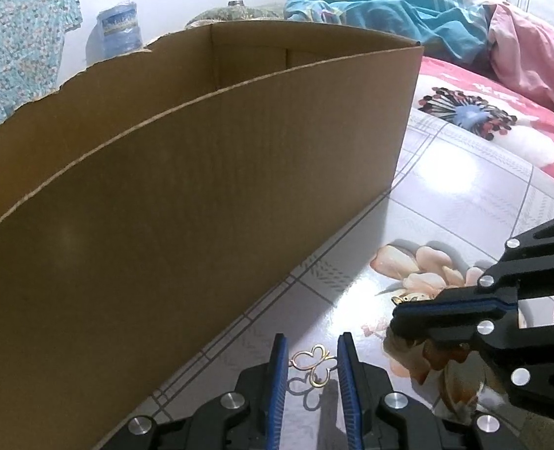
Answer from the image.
### Farther one, pixel <268, 402> or pixel <518, 243>?
pixel <518, 243>

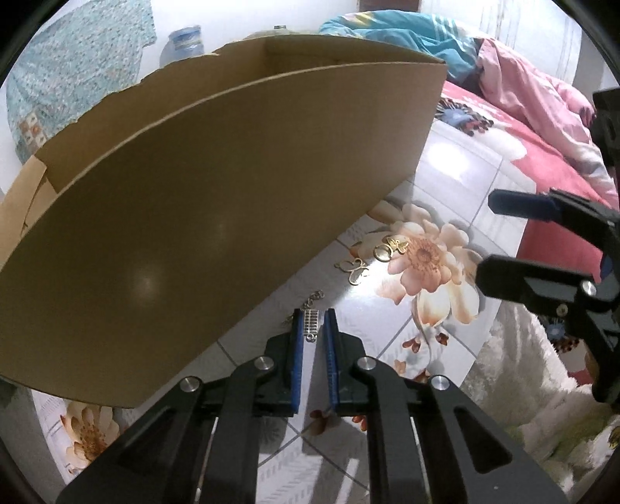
### Farther one, pixel <190, 286> or pixel <319, 380>?
pixel <319, 380>

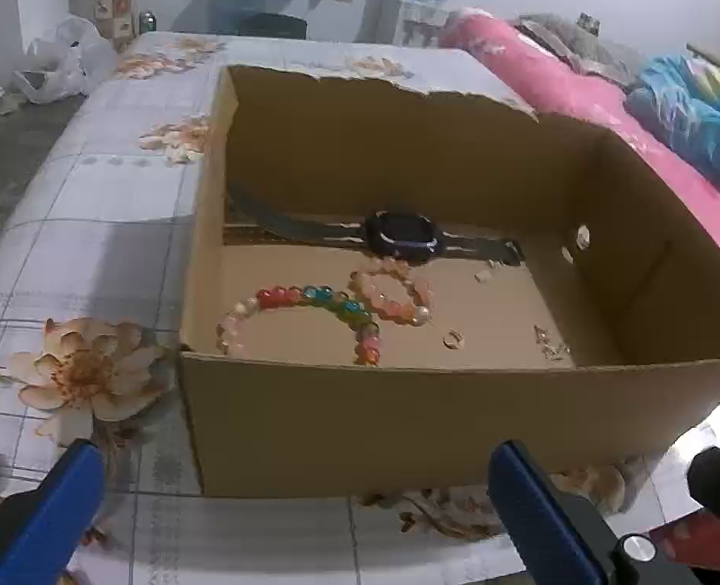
### Farther one, pixel <686, 490> or pixel <208, 465>?
pixel <686, 490>

